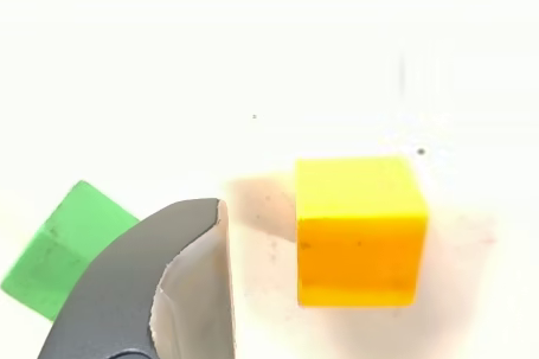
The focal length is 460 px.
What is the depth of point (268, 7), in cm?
14.9
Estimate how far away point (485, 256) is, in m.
0.19
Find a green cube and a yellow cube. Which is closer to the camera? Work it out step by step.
Green cube: at (88, 222), depth ≈ 18.0 cm
Yellow cube: at (361, 205), depth ≈ 14.9 cm
Depths: 14.9 < 18.0
Answer: yellow cube
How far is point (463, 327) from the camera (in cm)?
21.6
